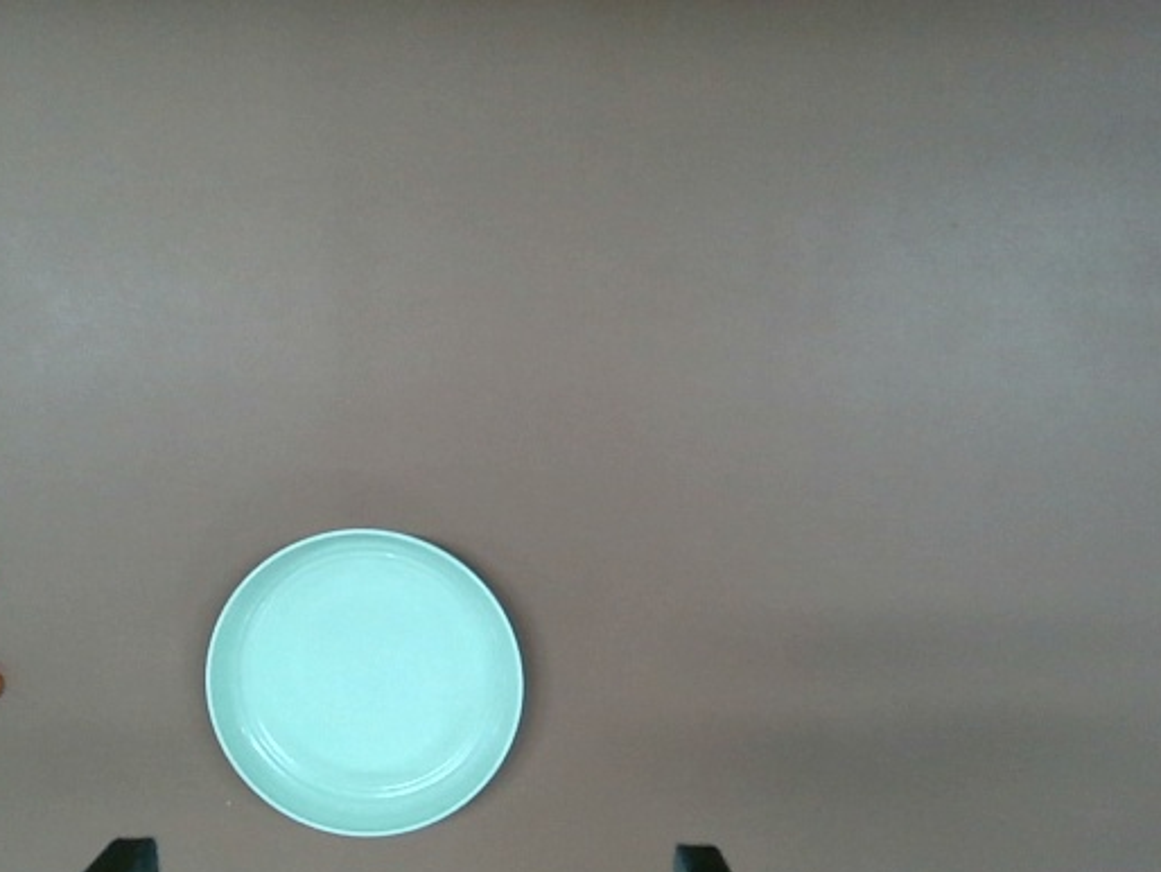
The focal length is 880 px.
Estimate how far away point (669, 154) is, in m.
0.521
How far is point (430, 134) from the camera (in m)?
0.524
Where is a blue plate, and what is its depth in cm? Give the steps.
Location: (364, 665)
Edges: (206, 682), (522, 682)
Apparent size = 522 − 206 = 316 px
Physical size ≈ 19.9 cm
Depth = focal length × physical size / apparent size = 880 × 19.9 / 316 = 55.4 cm
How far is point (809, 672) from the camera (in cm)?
56.1
